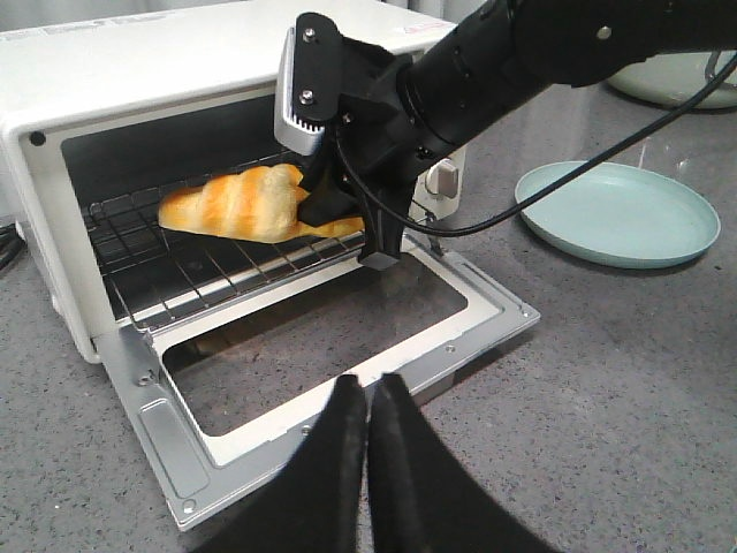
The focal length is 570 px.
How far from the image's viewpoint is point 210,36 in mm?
435

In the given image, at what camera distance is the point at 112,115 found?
1.076 feet

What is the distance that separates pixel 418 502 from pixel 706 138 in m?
0.87

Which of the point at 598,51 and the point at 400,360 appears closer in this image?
the point at 598,51

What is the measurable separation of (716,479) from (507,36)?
0.996 feet

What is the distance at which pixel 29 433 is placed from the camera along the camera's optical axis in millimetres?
381

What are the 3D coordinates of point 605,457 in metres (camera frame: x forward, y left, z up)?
(0.373, -0.154, -0.133)

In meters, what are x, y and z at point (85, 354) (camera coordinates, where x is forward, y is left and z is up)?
(0.387, 0.192, -0.068)

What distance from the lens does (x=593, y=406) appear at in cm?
40.7

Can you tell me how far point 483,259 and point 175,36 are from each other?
1.084 ft

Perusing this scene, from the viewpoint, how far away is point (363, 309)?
0.49 m

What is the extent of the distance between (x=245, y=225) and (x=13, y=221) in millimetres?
316

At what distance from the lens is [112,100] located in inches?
12.79

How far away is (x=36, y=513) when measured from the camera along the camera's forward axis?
0.34m

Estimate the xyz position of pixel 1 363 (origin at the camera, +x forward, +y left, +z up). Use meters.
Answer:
(0.431, 0.276, -0.082)

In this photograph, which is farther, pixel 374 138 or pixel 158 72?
pixel 158 72

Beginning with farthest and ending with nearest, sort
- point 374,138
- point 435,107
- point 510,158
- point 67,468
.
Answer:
point 510,158
point 67,468
point 374,138
point 435,107

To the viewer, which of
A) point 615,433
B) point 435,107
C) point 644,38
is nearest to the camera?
point 644,38

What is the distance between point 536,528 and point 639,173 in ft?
1.51

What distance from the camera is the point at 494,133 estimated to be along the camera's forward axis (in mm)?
793

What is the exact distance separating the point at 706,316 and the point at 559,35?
13.48 inches

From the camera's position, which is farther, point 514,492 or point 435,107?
point 514,492

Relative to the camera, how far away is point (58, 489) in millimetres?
349
